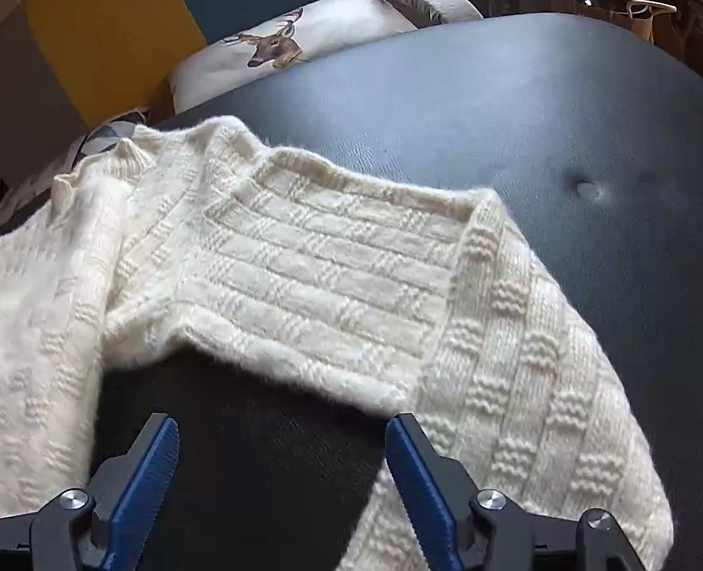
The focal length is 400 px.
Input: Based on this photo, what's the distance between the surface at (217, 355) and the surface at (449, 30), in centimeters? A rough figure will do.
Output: I get 40 cm.
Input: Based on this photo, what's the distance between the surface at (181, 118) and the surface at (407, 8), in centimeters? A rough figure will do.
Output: I get 45 cm.
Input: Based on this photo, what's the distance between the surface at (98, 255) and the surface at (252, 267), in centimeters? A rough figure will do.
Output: I get 10 cm.
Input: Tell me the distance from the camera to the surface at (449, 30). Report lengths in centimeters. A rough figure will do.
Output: I'd say 37 cm.
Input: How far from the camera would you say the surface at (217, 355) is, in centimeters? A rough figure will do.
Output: It's about 19 cm away.
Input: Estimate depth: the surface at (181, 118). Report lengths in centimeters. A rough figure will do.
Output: About 40 cm from the camera.
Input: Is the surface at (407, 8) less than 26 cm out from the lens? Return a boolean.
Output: false
